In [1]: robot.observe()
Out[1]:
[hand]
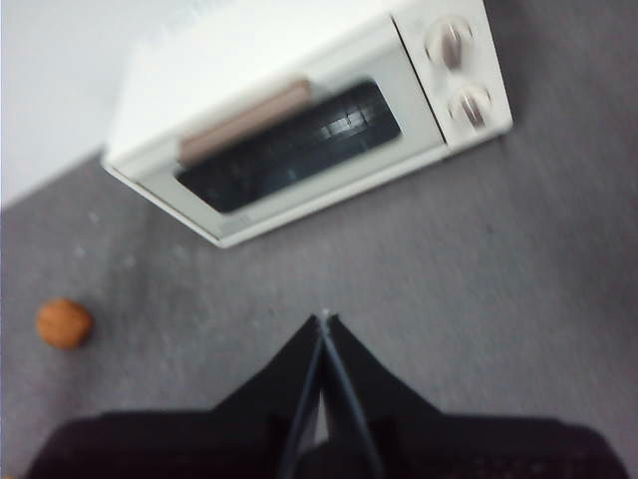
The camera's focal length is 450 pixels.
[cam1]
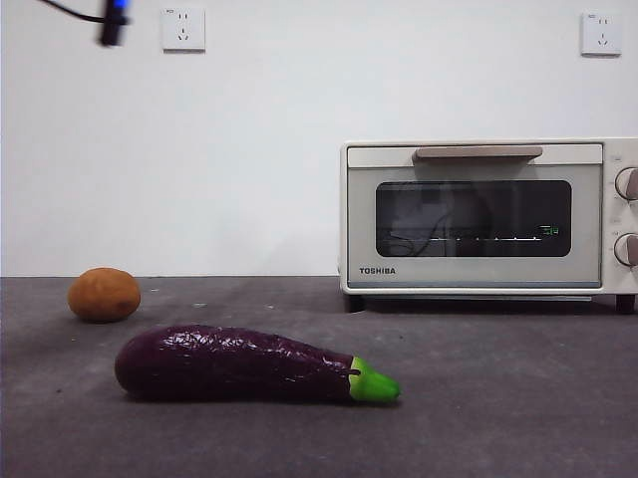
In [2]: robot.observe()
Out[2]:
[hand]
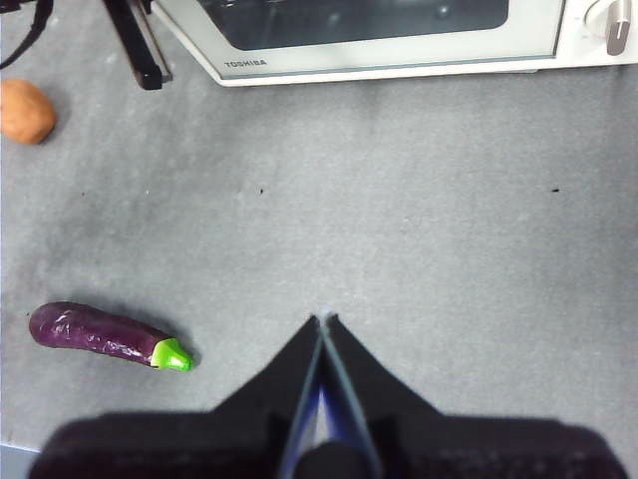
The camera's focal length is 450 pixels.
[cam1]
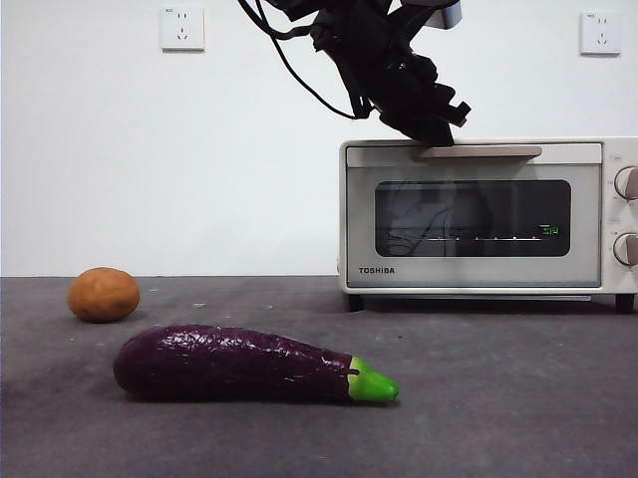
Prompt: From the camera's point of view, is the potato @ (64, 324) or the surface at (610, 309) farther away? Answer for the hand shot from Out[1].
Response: Comparing the surface at (610, 309) with the potato @ (64, 324), the object at greater depth is the potato @ (64, 324).

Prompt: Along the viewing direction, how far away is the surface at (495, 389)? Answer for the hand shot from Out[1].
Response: From the look of it, the surface at (495, 389) is 36.5 centimeters from the camera.

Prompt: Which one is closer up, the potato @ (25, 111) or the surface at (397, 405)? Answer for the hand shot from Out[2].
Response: Depth-wise, of the potato @ (25, 111) and the surface at (397, 405), the nearer is the surface at (397, 405).

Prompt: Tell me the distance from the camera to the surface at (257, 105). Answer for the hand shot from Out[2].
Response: The surface at (257, 105) appears at a camera distance of 45.6 centimeters.

